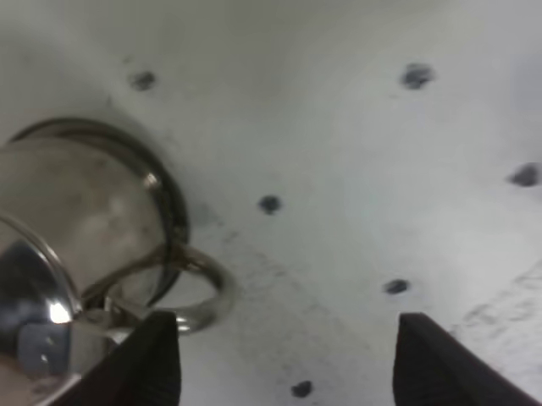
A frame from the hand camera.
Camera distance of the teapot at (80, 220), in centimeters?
18.5 centimeters
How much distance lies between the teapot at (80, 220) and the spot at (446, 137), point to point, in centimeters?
14.6 centimeters
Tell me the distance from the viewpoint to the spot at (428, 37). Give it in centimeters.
19.9 centimeters
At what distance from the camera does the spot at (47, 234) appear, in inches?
6.7 inches
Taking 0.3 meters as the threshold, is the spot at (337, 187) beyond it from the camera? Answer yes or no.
no
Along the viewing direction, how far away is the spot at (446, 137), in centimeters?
21.1 centimeters
